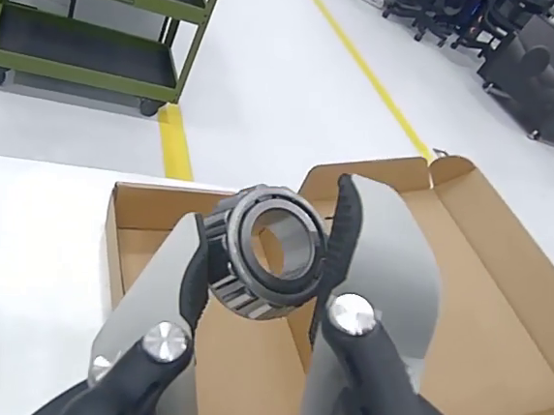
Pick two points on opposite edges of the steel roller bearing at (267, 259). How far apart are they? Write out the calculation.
Real size ≈ 3.5 cm
Edge pixels: (262, 185), (271, 319)
Apparent size = sqrt((271 - 262)^2 + (319 - 185)^2) = 134 px
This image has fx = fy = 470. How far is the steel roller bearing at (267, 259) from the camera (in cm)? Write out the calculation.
Distance = focal length * real size / apparent size = 470 * 3.5 / 134 = 12.3 cm
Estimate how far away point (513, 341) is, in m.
0.47
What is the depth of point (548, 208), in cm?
238.1
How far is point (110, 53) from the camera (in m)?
1.59
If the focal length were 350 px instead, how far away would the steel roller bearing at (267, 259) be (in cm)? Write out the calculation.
Distance = focal length * real size / apparent size = 350 * 3.5 / 134 = 9.1 cm
